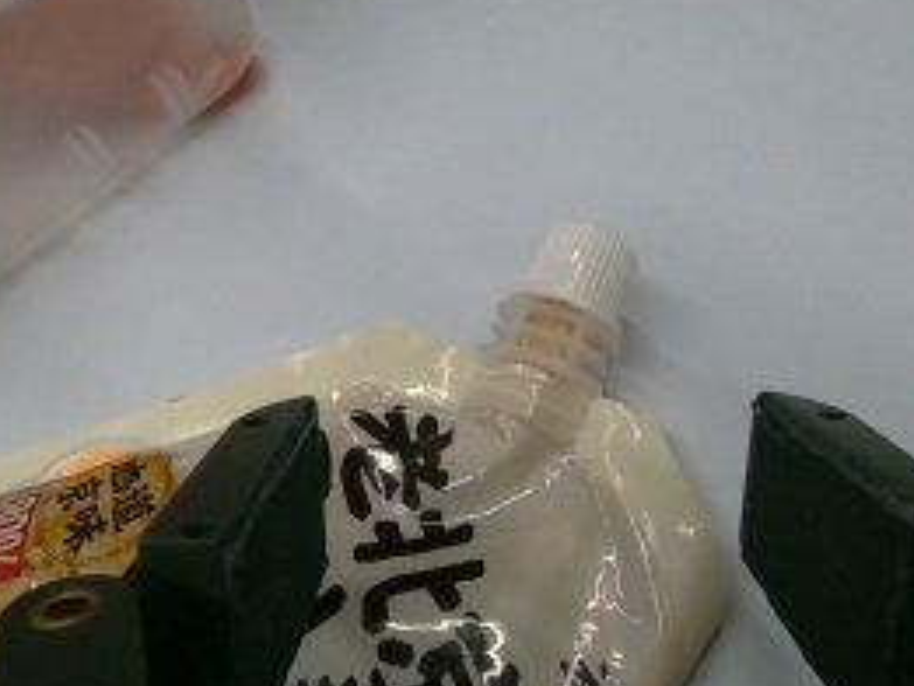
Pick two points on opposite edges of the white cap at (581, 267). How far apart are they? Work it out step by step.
Physical span ≈ 1.7 cm
Endpoints: (539, 249), (629, 289)
Span in the image = √((629 - 539)² + (289 - 249)²) = 98 px
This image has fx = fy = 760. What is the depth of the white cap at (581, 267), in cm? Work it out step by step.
Depth = focal length × physical span / span in the image = 760 × 1.7 / 98 = 13.2 cm
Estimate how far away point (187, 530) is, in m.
0.068
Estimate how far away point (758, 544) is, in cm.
10.9
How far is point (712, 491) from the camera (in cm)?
12.3
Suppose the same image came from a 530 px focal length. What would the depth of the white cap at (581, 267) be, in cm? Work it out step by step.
Depth = focal length × physical span / span in the image = 530 × 1.7 / 98 = 9.2 cm
